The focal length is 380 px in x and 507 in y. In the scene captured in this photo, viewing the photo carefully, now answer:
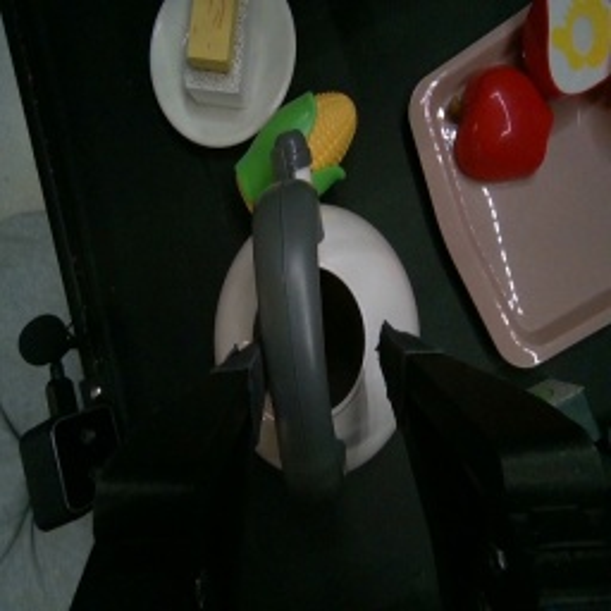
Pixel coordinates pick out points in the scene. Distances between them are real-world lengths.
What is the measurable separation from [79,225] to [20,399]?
104 millimetres

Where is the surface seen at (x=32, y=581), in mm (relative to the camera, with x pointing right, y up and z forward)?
(-200, -152, 271)

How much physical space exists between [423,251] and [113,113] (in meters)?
0.233

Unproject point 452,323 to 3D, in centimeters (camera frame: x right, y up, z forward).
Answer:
(9.2, -0.9, 23.8)

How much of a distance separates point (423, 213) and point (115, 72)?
0.234 m

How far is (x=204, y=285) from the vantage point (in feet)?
0.850

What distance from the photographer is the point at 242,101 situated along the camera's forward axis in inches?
9.82

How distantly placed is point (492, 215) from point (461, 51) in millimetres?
86

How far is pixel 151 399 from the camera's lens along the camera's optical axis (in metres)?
0.257

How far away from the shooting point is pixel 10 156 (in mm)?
283

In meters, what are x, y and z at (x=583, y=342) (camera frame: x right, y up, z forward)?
(0.173, -0.018, 0.233)

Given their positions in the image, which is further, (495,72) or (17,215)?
(17,215)

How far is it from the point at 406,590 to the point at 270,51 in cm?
28.1

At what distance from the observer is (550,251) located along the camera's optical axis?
0.771 feet

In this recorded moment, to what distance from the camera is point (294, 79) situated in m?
0.258

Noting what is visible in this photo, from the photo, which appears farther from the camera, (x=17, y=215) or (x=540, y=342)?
(x=17, y=215)

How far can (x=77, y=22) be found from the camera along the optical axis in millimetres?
278

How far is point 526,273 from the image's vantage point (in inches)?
9.27

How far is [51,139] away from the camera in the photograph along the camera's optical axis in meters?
0.275

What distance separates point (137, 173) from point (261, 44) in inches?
4.37
